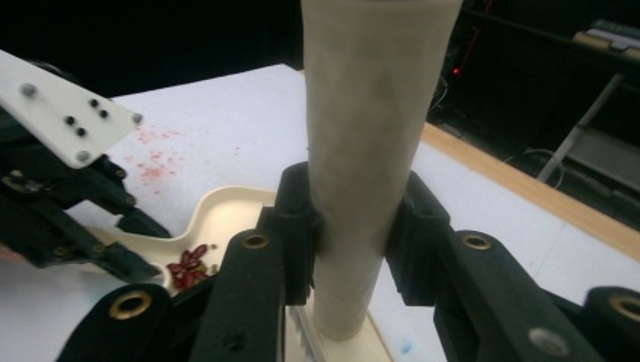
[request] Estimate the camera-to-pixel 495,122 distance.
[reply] 169.3 centimetres
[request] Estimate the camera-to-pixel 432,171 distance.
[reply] 41.9 centimetres
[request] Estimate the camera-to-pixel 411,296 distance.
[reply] 8.4 centimetres
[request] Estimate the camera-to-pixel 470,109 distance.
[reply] 182.0 centimetres
